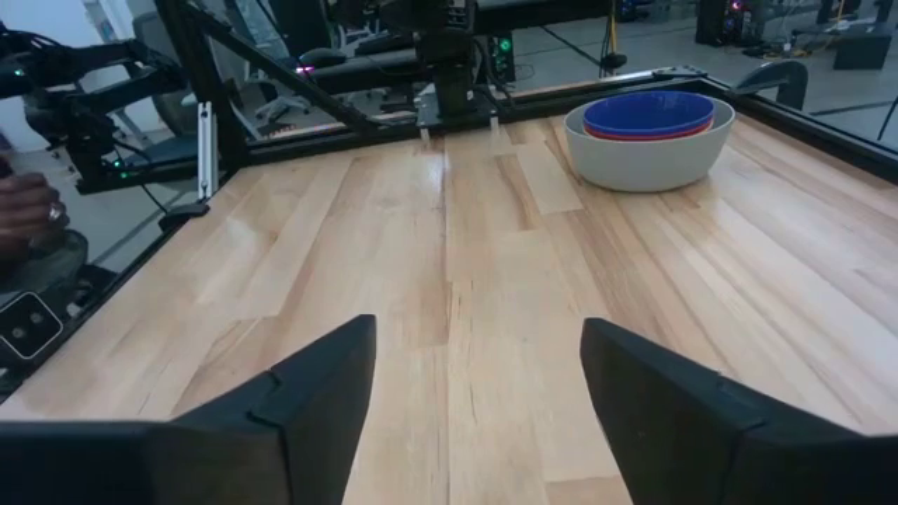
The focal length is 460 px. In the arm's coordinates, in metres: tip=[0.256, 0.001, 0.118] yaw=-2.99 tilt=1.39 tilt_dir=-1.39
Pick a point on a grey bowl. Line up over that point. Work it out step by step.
Grey bowl: pixel (648, 155)
Going straight down, the gripper lands: below the picture
Gap right in the picture ≈ 0.162 m
Gap up in the picture ≈ 0.318 m
Picture right, in the arm's axes = (cos(yaw), sin(yaw)) = (cos(-2.99), sin(-2.99)) = (-0.989, -0.151)
Picture up, in the arm's axes = (-sin(yaw), cos(yaw)) = (0.151, -0.989)
Move = gap right × picture right + gap up × picture up = 0.162 × (-0.989, -0.151) + 0.318 × (0.151, -0.989) = (-0.112, -0.339) m
New position = tip + move = (0.256, 0.001) + (-0.112, -0.339) = (0.144, -0.338) m
Distance to move = √((-0.112)² + (-0.339)²) = 0.357 m
Already lined up (within 0.02 m)? 0.357 ≥ 0.02, so no
